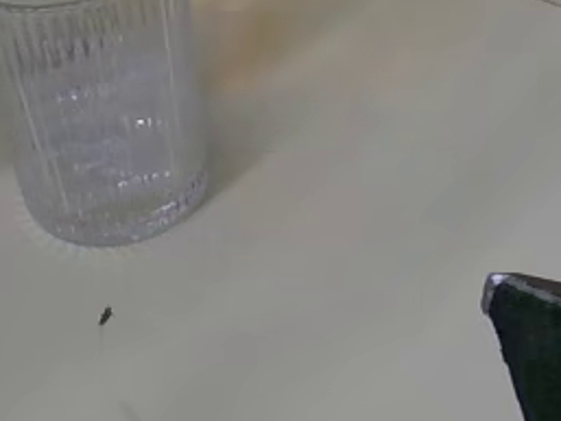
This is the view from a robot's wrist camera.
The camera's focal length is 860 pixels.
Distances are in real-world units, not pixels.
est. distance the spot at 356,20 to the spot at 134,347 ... 17.9 centimeters
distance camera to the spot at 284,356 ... 24.9 centimeters
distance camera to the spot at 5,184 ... 30.4 centimeters
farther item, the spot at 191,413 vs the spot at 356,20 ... The spot at 356,20
